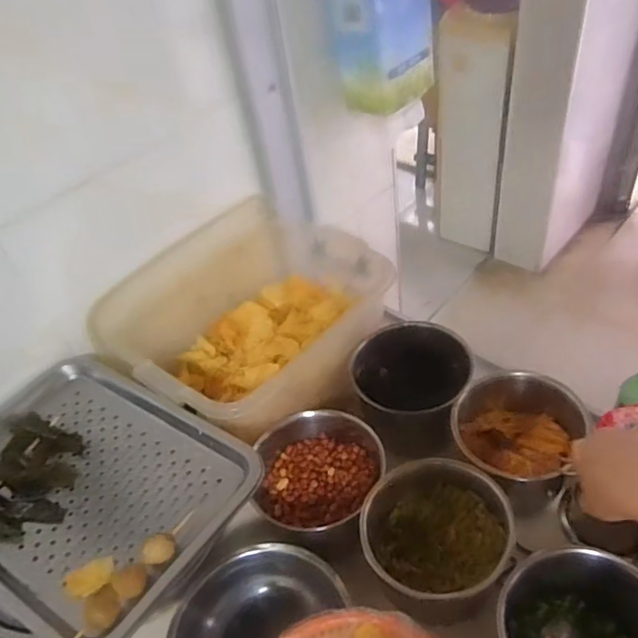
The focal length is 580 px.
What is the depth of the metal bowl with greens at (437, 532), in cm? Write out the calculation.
Edge pixels: (437, 459), (437, 624)
Real span: about 19.9 cm
Span in pixels = 624 - 459 = 165 px
Depth = focal length * real span / span in pixels = 580 * 19.9 / 165 = 70.0 cm
